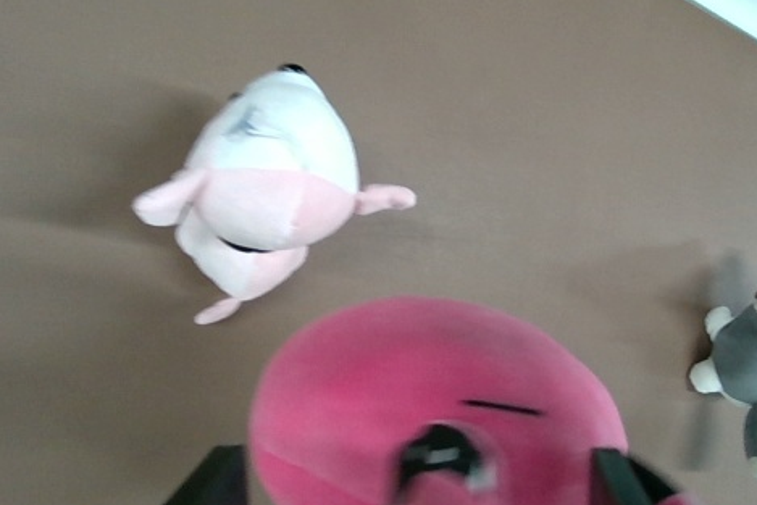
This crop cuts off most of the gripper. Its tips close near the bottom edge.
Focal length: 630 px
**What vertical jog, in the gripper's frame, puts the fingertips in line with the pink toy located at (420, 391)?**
The gripper should go 0.023 m up.

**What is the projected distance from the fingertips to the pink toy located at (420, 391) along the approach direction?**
It's 0.010 m.

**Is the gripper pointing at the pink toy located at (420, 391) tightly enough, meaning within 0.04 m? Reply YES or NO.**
YES

